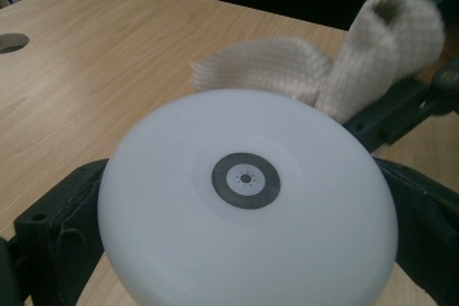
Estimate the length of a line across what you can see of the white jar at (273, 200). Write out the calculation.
Real size ≈ 7.4 cm
Opposite edges: (99, 200), (392, 200)
Size in the image = 392 - 99 = 293 px
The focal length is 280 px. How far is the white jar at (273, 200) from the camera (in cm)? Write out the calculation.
Distance from the camera = focal length × real size / size in the image = 280 × 7.4 / 293 = 7.1 cm
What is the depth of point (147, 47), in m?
0.346
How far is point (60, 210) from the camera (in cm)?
6.6
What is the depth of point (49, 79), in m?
0.298
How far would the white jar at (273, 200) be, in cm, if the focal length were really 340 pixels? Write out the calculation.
Distance from the camera = focal length × real size / size in the image = 340 × 7.4 / 293 = 8.6 cm
